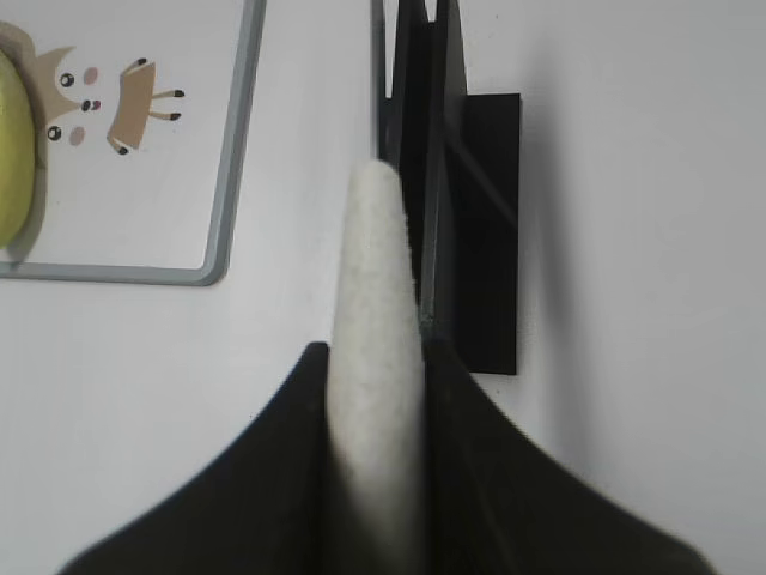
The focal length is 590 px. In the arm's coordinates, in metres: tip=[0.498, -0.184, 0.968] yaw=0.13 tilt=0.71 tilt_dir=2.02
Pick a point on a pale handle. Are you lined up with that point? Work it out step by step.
Pale handle: pixel (377, 347)
Where the gripper would land if lowered straight down: (379, 388)
Error right in the picture ≈ 0.006 m
Error up in the picture ≈ 0.005 m
Picture right, in the arm's axes = (cos(yaw), sin(yaw)) = (cos(0.13), sin(0.13)) = (0.992, 0.130)
Picture up, in the arm's axes = (-sin(yaw), cos(yaw)) = (-0.130, 0.992)
Move = error right × picture right + error up × picture up = 0.006 × (0.992, 0.130) + 0.005 × (-0.130, 0.992) = (0.005, 0.006) m
Goal = tip + move = (0.498, -0.184) + (0.005, 0.006) = (0.503, -0.178) m
Length of the move = √(0.005² + 0.006²) = 0.008 m
Lined up (within 0.02 m)? 0.008 < 0.02, so yes
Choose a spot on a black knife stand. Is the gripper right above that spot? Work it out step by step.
Black knife stand: pixel (448, 181)
Where the gripper would land if lowered straight down: (379, 388)
Error right in the picture ≈ 0.004 m
Error up in the picture ≈ 0.080 m
Picture right, in the arm's axes = (cos(yaw), sin(yaw)) = (cos(0.13), sin(0.13)) = (0.992, 0.130)
Picture up, in the arm's axes = (-sin(yaw), cos(yaw)) = (-0.130, 0.992)
Move = error right × picture right + error up × picture up = 0.004 × (0.992, 0.130) + 0.080 × (-0.130, 0.992) = (-0.006, 0.080) m
Goal = tip + move = (0.498, -0.184) + (-0.006, 0.080) = (0.492, -0.104) m
Length of the move = √((-0.006)² + 0.080²) = 0.080 m
Lined up (within 0.02 m)? 0.080 ≥ 0.02, so no
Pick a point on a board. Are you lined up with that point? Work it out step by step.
Board: pixel (181, 181)
Where the gripper would land if lowered straight down: (379, 388)
Error right in the picture ≈ -0.167 m
Error up in the picture ≈ 0.130 m
Picture right, in the arm's axes = (cos(yaw), sin(yaw)) = (cos(0.13), sin(0.13)) = (0.992, 0.130)
Picture up, in the arm's axes = (-sin(yaw), cos(yaw)) = (-0.130, 0.992)
Move = error right × picture right + error up × picture up = -0.167 × (0.992, 0.130) + 0.130 × (-0.130, 0.992) = (-0.183, 0.107) m
Goal = tip + move = (0.498, -0.184) + (-0.183, 0.107) = (0.315, -0.077) m
Length of the move = √((-0.183)² + 0.107²) = 0.212 m
Lined up (within 0.02 m)? 0.212 ≥ 0.02, so no
